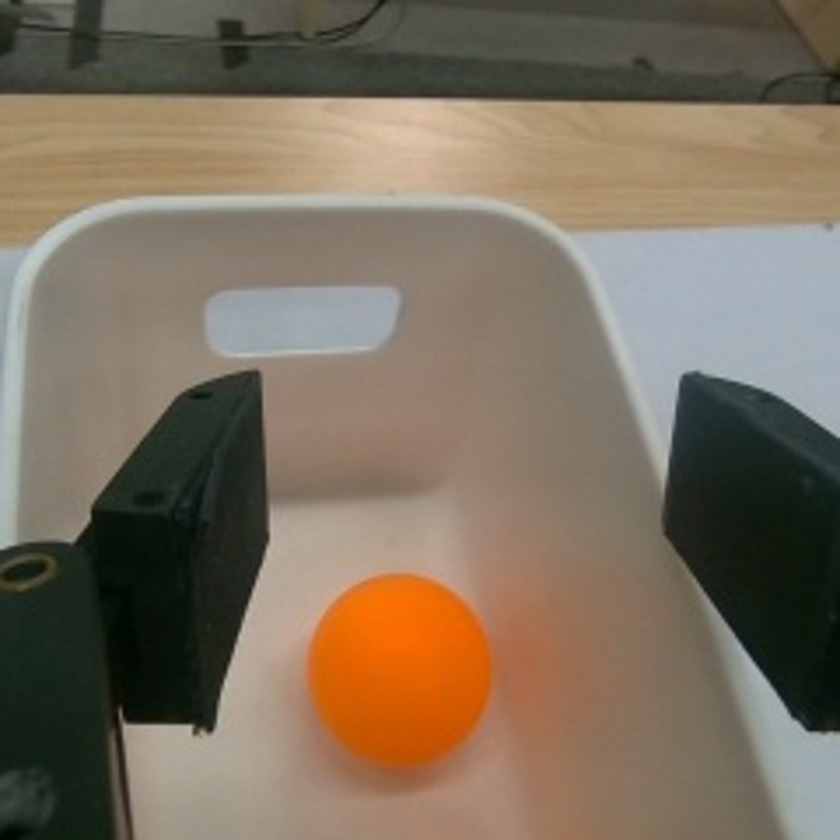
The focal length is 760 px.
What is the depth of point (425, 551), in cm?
20.5
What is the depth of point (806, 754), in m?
0.196
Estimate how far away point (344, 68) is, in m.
1.413
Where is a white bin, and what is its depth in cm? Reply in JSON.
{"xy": [47, 334], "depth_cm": 12.6}
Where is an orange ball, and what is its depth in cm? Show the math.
Location: (404, 670)
Opposite edges: (400, 575), (400, 768)
Apparent size = 768 - 575 = 193 px
Physical size ≈ 4.2 cm
Distance = focal length · physical size / apparent size = 760 · 4.2 / 193 = 16.5 cm
